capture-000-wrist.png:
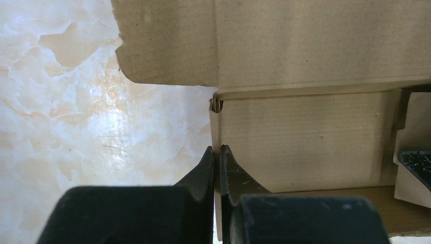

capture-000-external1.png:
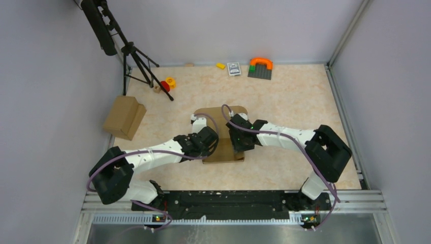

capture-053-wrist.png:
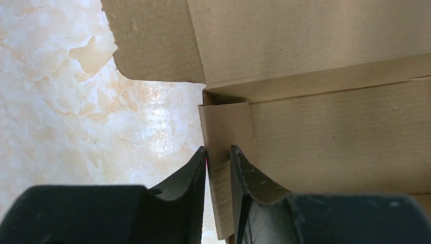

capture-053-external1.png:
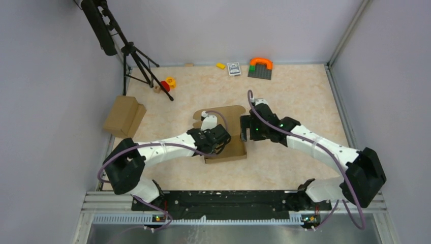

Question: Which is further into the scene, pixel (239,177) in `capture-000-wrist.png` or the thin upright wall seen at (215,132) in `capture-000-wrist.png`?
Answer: thin upright wall seen at (215,132) in `capture-000-wrist.png`

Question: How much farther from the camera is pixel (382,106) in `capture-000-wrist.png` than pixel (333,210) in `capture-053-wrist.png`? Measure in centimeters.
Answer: 14.7

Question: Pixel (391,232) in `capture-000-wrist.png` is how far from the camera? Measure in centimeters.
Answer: 16.0

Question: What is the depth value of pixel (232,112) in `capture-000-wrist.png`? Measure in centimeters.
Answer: 17.5

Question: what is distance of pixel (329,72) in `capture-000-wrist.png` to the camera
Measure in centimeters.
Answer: 12.1

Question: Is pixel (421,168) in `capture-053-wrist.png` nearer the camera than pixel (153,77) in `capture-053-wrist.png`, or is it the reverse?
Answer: pixel (153,77) in `capture-053-wrist.png`

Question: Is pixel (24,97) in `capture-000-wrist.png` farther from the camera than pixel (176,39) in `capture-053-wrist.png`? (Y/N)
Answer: Y.

